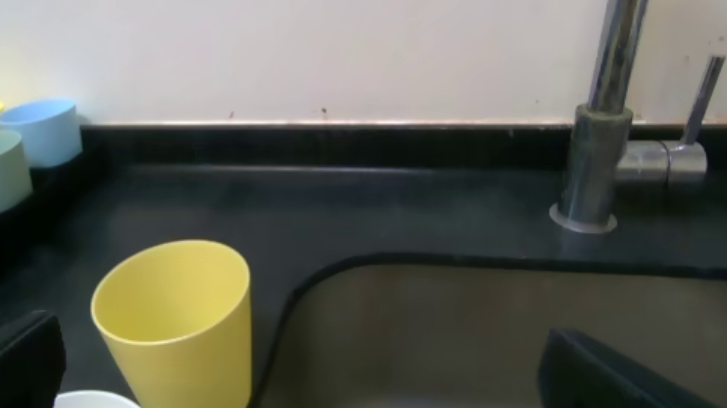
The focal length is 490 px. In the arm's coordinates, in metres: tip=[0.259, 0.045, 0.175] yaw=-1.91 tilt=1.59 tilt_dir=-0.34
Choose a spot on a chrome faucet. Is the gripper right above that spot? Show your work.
Chrome faucet: pixel (610, 68)
Where the gripper would land: below the image
Error right in the image ≈ 0.205 m
Error up in the image ≈ 0.270 m
Image right, in the arm's axes = (cos(yaw), sin(yaw)) = (cos(-1.91), sin(-1.91)) = (-0.333, -0.943)
Image up, in the arm's axes = (-sin(yaw), cos(yaw)) = (0.943, -0.333)
Move = error right · image right + error up · image up = 0.205 · (-0.333, -0.943) + 0.270 · (0.943, -0.333) = (0.186, -0.283) m
New position = tip + move = (0.259, 0.045) + (0.186, -0.283) = (0.445, -0.238) m
Distance to move = √(0.186² + (-0.283)²) = 0.339 m
Lined up (within 0.02 m)? 0.339 ≥ 0.02, so no
